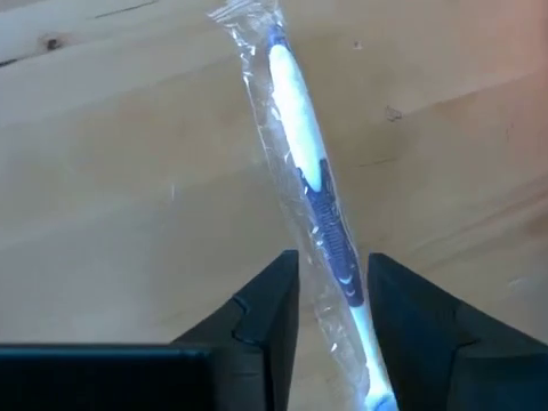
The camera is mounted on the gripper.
Does the spot at pixel x=317, y=24 appear deeper in the image than the spot at pixel x=427, y=311? (Y/N) -> Y.
In three-dimensional space, how far apart are the spot at pixel x=225, y=83 and the spot at pixel x=82, y=196? -> Around 0.072m.
So how far away from us is the spot at pixel x=82, y=196 in this picture? -> Around 0.149m.
How far is the spot at pixel x=343, y=317 to the spot at pixel x=317, y=24? -> Around 0.127m.
what depth is the spot at pixel x=225, y=83 at -> Around 0.155m.
Depth to the spot at pixel x=496, y=48, please. -> Around 0.165m.
Straight-line distance, the spot at pixel x=427, y=311 to the spot at pixel x=496, y=48? -> Around 0.154m.
